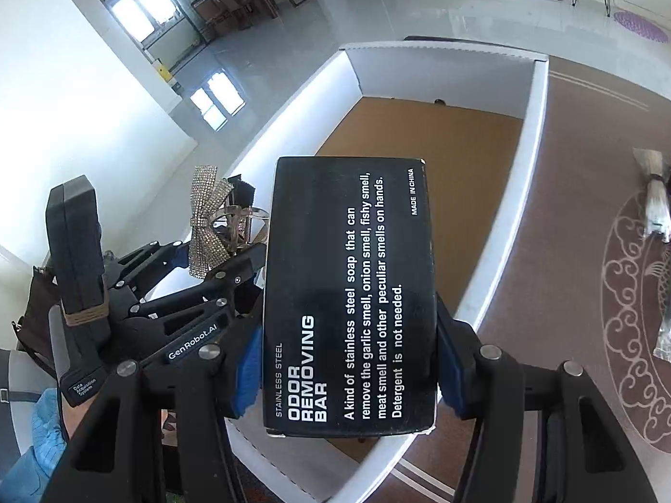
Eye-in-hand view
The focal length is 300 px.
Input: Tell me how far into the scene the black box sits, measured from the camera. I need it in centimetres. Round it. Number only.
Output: 9
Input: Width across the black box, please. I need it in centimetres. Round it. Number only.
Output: 6
